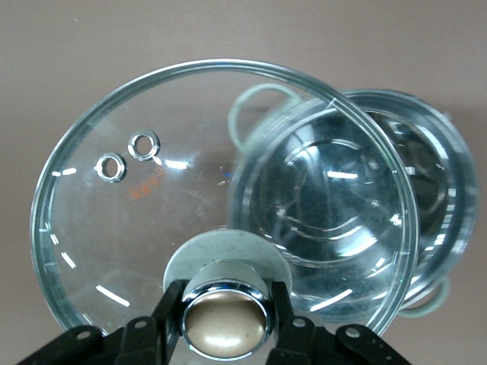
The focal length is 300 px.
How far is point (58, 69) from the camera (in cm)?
36.8
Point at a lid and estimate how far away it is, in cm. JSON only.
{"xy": [316, 190], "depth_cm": 26.3}
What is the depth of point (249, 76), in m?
0.366
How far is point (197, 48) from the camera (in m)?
0.365
